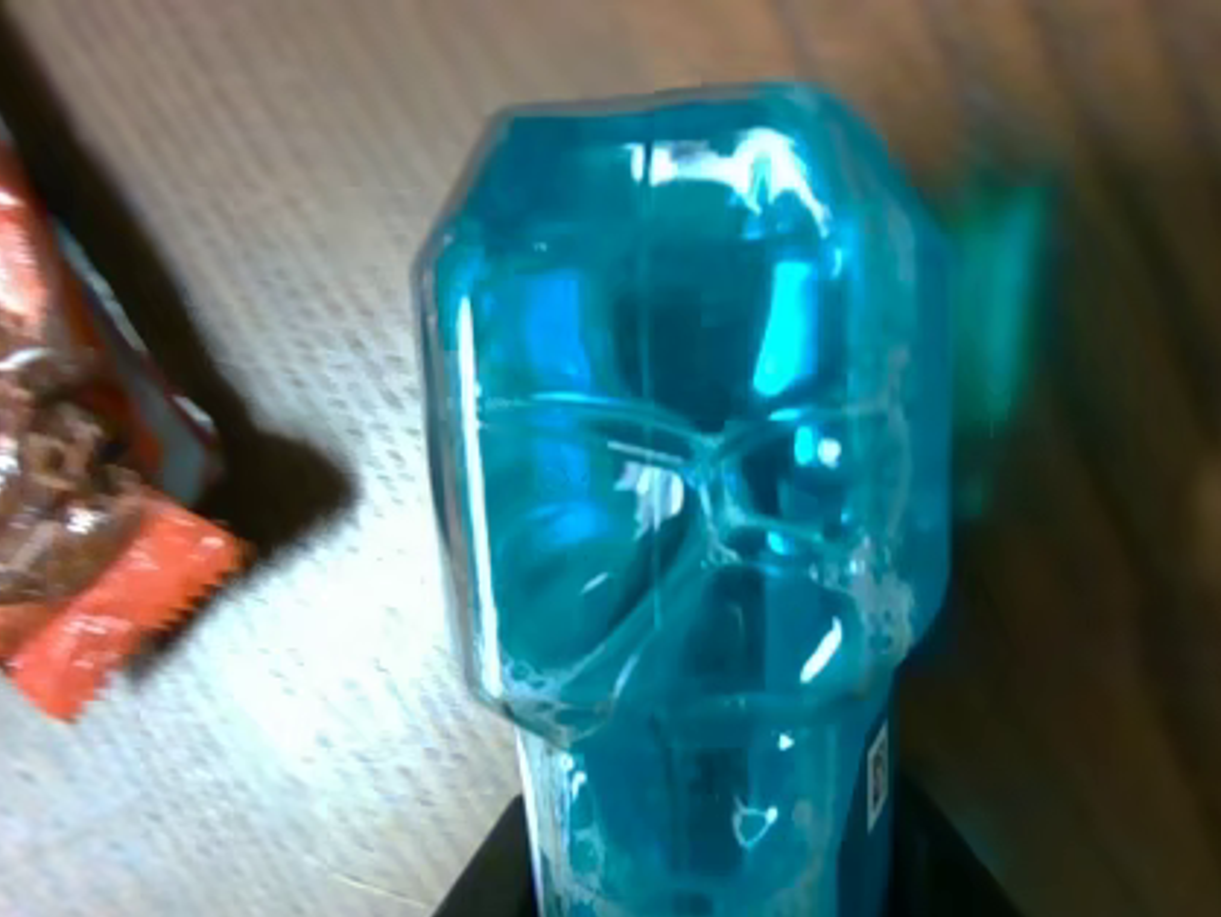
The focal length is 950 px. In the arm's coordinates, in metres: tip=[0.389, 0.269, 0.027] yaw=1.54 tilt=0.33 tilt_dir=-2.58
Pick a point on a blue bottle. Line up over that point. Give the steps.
Blue bottle: pixel (684, 261)
Going straight down, the gripper lands at: (741, 738)
Gap right in the picture ≈ 0.004 m
Gap up in the picture ≈ 0.056 m
Picture right, in the arm's axes = (cos(yaw), sin(yaw)) = (cos(1.54), sin(1.54)) = (0.031, 1.000)
Picture up, in the arm's axes = (-sin(yaw), cos(yaw)) = (-1.000, 0.031)
Move = gap right × picture right + gap up × picture up = 0.004 × (0.031, 1.000) + 0.056 × (-1.000, 0.031) = (-0.056, 0.006) m
Goal = tip + move = (0.389, 0.269) + (-0.056, 0.006) = (0.333, 0.275) m
Length of the move = √((-0.056)² + 0.006²) = 0.056 m
Lined up to begin with (within 0.02 m)? 0.056 ≥ 0.02, so no
